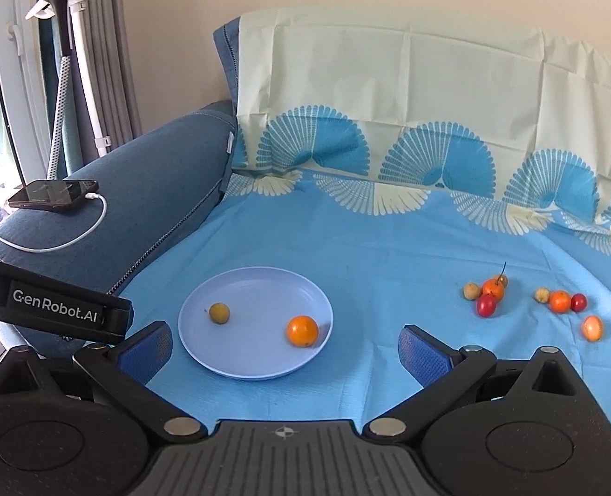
| depth at the phone at (55, 195) | 386 mm |
| sensor-to-orange fruit at (302, 331) distance | 389 mm |
| dist the phone at (55, 195) to the pale blue plate at (253, 365) | 350 mm |
| less depth (pixel (330, 71) vs pixel (497, 347)) | pixel (497, 347) |
| depth of pixel (549, 62) | 535 mm |
| depth at the pale blue plate at (253, 365) | 375 mm |
| the small yellow-green fruit at (219, 314) range from camera | 422 mm |
| range to pixel (111, 171) | 478 mm |
